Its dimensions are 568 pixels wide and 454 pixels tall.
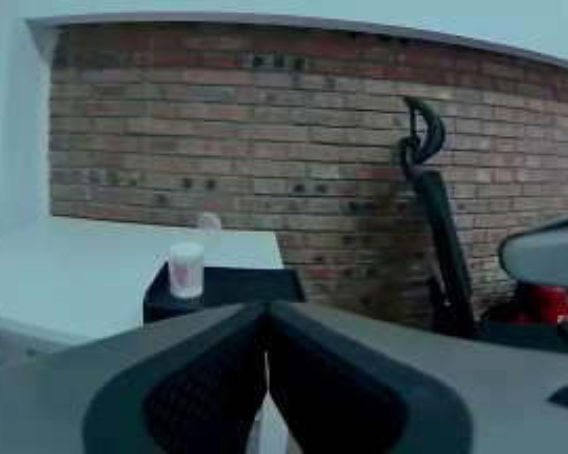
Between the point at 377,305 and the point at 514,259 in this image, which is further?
the point at 377,305

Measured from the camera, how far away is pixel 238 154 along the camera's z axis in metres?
0.98

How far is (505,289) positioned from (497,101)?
2.546ft

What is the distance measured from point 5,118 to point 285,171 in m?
0.88

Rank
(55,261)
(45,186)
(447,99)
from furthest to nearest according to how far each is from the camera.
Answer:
(447,99)
(45,186)
(55,261)

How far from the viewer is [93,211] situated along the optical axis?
980 mm

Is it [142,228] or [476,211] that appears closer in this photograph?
[142,228]

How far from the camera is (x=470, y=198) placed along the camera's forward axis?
1.12 m

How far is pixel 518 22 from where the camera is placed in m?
0.82

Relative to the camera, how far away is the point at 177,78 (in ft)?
2.93

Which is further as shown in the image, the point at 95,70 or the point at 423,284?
the point at 423,284

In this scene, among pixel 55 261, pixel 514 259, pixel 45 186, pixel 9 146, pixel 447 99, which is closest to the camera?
pixel 514 259

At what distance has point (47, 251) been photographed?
701 millimetres

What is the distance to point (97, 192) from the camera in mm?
964

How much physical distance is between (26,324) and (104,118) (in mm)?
712

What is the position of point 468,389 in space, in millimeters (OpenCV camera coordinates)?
(38, 36, 62)

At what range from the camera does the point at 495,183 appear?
1118mm

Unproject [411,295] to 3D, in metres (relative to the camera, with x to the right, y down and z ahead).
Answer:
(0.476, 0.268, 1.194)

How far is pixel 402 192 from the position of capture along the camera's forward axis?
1079mm

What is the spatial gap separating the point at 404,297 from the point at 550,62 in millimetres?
1065

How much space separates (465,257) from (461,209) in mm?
197

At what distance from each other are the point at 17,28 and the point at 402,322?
5.481 feet

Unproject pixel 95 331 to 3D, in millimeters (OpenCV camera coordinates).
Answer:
(-296, 180, 471)
